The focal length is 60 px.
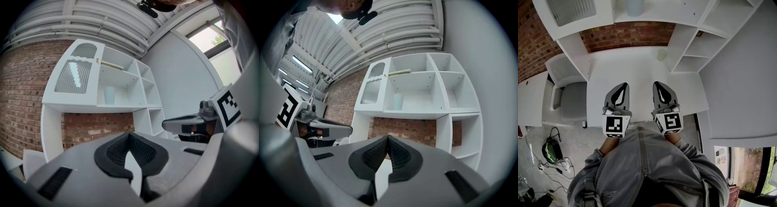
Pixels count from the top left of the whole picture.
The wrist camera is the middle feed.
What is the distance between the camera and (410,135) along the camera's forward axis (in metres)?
0.549

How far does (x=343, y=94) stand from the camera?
4.333 ft

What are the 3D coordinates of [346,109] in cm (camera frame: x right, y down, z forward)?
(-81.2, 10.5, 105.7)

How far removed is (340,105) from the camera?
121.3 centimetres

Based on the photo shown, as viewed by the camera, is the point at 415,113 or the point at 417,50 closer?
the point at 415,113

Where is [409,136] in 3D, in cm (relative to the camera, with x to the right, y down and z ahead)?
(20.5, 32.4, 55.2)

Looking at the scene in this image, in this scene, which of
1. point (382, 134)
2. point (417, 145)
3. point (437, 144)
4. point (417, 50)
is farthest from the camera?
point (417, 50)

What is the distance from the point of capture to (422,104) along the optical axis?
554 mm

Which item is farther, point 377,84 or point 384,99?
point 377,84

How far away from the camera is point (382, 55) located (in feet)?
3.591

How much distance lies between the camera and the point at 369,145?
7.2 cm

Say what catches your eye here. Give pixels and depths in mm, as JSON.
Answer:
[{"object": "shelf", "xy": [419, 99], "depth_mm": 584}]

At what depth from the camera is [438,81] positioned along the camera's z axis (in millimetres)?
346

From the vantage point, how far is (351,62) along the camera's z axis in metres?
1.306

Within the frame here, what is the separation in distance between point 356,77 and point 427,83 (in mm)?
1546

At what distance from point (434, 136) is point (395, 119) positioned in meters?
0.442

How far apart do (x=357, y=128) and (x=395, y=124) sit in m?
0.387

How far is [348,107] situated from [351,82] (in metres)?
0.691
